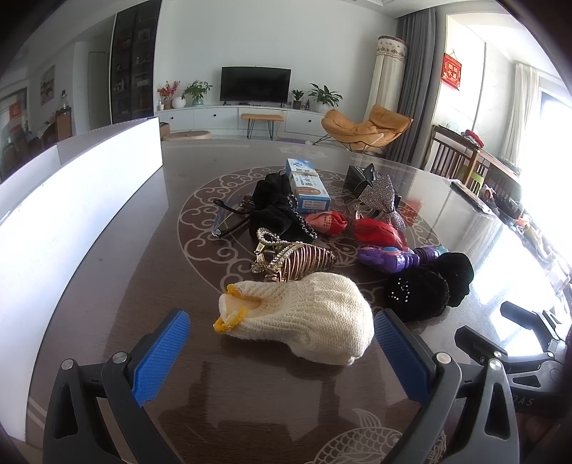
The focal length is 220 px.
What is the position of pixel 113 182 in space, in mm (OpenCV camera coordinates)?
(-212, -83, 213)

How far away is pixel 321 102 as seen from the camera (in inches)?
92.63

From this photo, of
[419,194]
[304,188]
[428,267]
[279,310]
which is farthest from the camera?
[419,194]

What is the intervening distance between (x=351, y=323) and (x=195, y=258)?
14.8 cm

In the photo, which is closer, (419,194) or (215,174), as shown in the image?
(215,174)

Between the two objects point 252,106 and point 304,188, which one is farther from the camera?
point 252,106

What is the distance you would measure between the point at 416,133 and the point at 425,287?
8.854 ft

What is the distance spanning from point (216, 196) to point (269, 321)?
217 mm

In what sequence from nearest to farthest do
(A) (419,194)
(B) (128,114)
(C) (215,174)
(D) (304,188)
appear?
(D) (304,188) < (C) (215,174) < (A) (419,194) < (B) (128,114)

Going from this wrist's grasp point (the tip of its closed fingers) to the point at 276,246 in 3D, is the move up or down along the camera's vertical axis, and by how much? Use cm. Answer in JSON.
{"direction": "up", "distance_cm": 3.6}

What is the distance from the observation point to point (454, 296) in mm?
161

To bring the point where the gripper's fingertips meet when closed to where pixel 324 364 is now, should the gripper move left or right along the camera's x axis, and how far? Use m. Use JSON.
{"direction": "right", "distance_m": 0.031}

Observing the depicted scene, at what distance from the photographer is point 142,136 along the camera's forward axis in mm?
264

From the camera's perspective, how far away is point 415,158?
2.087 m

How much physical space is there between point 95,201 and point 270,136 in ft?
8.740

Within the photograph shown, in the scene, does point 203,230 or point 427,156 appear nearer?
point 203,230

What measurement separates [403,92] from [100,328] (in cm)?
311.2

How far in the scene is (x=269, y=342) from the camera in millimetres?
145

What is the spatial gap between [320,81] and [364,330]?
308.1cm

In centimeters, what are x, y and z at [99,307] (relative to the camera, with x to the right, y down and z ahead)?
(-15.6, 5.1, 13.8)

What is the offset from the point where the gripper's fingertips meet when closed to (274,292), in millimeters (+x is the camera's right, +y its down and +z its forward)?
(-3, -6, 11)

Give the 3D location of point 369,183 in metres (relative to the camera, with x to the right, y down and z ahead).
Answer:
(0.108, -0.077, 0.242)

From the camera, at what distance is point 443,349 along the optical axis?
5.52 inches

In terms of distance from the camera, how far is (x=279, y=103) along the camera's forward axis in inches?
95.46

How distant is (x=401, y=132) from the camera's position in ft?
5.752

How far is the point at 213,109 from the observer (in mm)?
2301

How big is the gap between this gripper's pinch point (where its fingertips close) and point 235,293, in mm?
35
